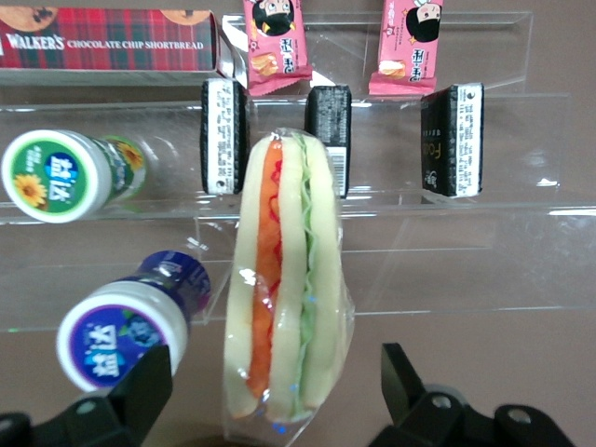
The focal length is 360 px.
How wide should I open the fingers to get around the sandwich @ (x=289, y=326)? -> 5.4 centimetres
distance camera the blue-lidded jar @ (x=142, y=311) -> 16.0 centimetres
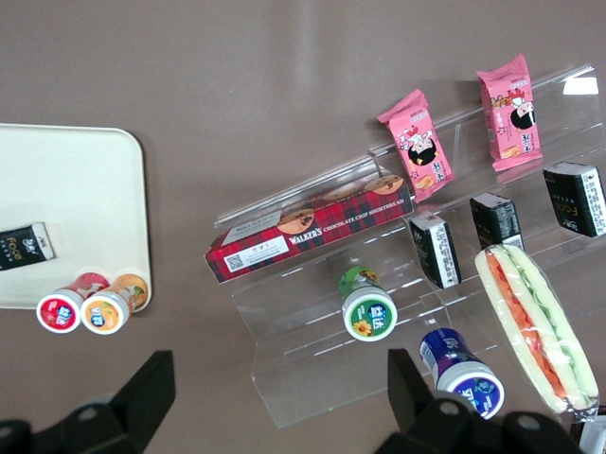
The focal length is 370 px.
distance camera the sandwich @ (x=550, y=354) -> 31.5 centimetres
